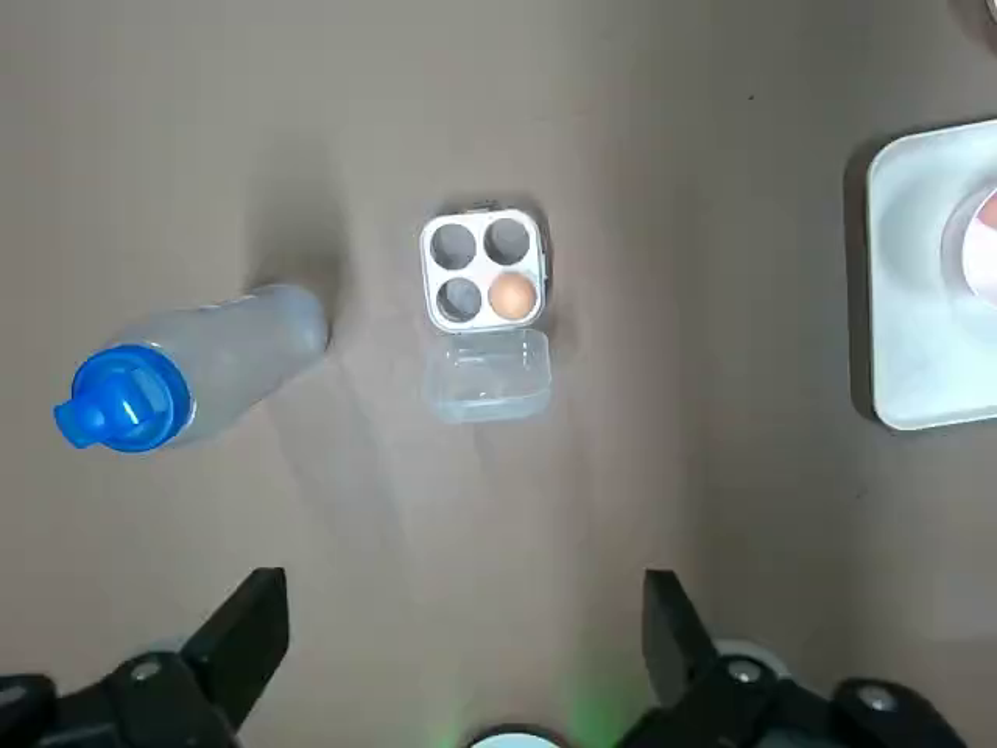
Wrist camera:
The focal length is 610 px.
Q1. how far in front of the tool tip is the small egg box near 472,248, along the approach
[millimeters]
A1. 393 millimeters

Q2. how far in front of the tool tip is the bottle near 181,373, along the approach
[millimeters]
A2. 205 millimeters

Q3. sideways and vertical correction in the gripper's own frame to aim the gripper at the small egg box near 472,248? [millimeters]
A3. 23 millimeters left / 120 millimeters up

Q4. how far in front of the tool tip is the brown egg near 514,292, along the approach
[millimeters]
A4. 367 millimeters

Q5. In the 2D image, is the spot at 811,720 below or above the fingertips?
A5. Below

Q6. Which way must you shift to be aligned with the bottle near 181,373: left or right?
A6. Left

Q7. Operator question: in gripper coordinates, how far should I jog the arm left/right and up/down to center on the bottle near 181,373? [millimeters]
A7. 186 millimeters left / 30 millimeters up

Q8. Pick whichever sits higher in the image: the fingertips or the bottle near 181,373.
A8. The bottle near 181,373

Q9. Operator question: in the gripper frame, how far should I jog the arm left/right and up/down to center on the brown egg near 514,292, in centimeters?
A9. 1.4 centimeters right / 8.1 centimeters up

